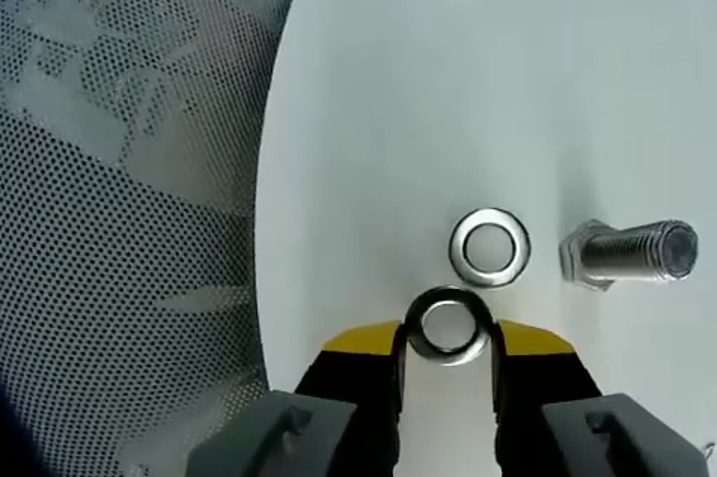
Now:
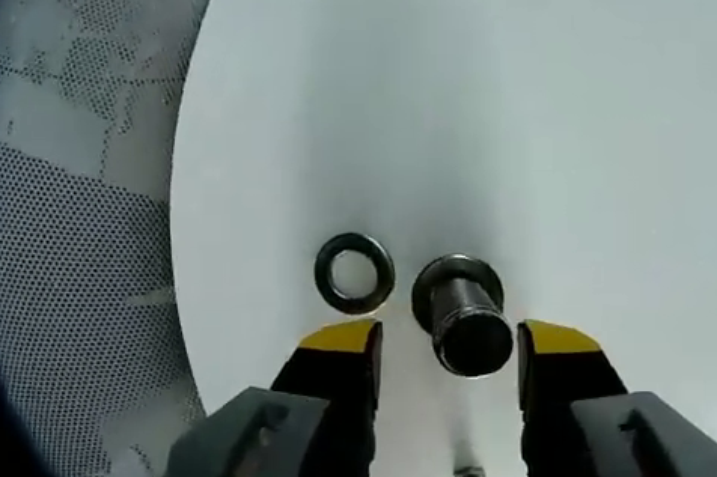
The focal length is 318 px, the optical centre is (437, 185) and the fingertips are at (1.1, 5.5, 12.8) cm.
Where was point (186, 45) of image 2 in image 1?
[266, 37]
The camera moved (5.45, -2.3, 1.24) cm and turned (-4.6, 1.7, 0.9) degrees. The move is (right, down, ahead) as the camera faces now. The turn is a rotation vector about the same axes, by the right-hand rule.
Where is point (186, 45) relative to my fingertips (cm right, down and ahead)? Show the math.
Match in image 1: (266, 37)
Lens distortion: too large to triangulate
Estimated depth ≈ 16.4 cm
Right of the camera ≈ -18.8 cm
Down from the camera ≈ -10.5 cm
From the fingertips = (right, down, depth) − fingertips = (-18.8, -10.5, 16.4) − (1.1, 5.5, 12.8) = (-19.9, -16.0, 3.6) cm
If I closed now, would that point be between the fingertips? no
